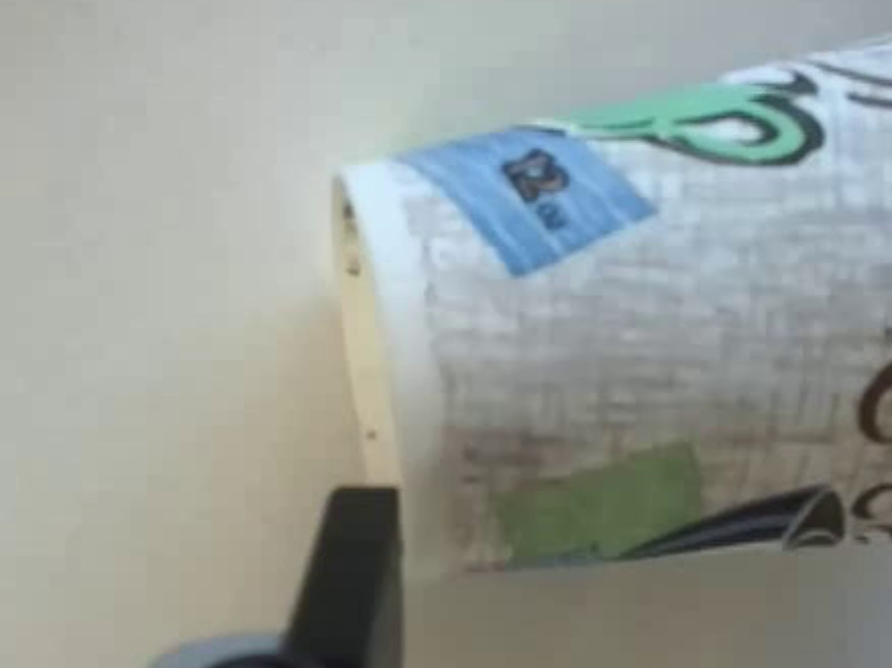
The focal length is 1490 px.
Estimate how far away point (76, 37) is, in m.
0.220
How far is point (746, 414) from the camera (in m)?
0.197
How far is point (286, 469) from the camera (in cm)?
24.4
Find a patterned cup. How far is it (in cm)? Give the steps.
Pixel: (835, 298)
Edge pixels: (785, 62), (825, 545)
Span in the image = sqrt((825 - 785)^2 + (545 - 62)^2) = 485 px
Physical span ≈ 6.9 cm
Depth = focal length * physical span / span in the image = 1490 * 6.9 / 485 = 21.2 cm
